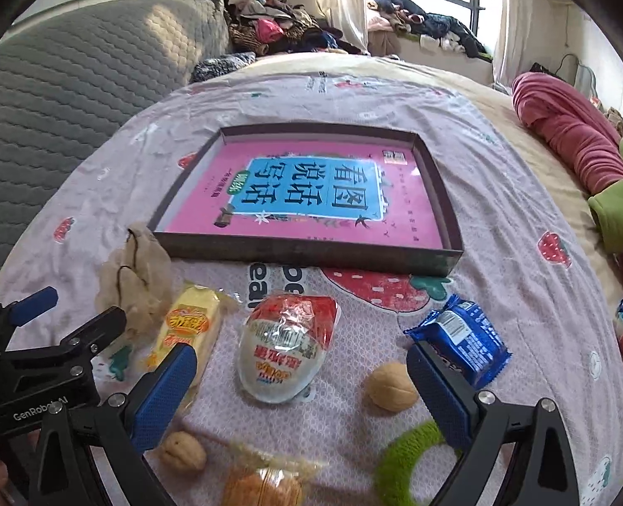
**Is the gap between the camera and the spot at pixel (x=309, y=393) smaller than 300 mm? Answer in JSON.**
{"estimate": true}

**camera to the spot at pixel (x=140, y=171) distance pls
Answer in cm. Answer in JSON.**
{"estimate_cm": 34.7}

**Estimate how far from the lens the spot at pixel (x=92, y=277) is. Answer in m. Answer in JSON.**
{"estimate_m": 0.209}

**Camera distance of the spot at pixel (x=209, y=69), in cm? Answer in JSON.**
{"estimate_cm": 87.3}

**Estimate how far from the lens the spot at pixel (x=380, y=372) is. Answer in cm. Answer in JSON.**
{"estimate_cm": 13.4}

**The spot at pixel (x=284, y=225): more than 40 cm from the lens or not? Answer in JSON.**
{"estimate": false}

